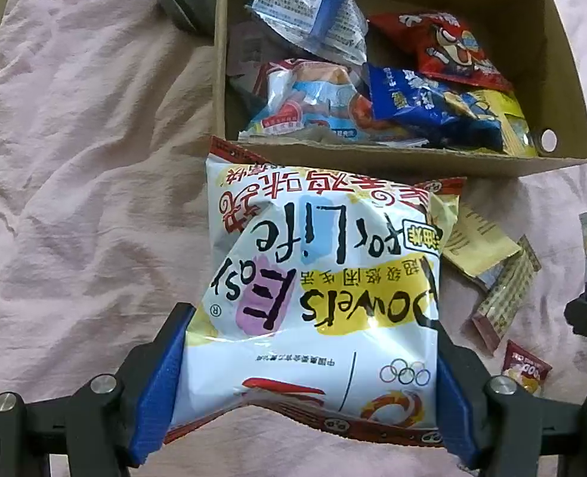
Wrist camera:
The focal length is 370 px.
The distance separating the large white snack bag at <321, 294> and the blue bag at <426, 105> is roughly 162 millimeters.
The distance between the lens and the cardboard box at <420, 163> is 204 millimeters.
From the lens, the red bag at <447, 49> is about 232 millimeters away.
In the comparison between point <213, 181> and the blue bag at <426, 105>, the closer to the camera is point <213, 181>.
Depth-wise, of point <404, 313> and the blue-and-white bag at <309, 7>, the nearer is point <404, 313>.
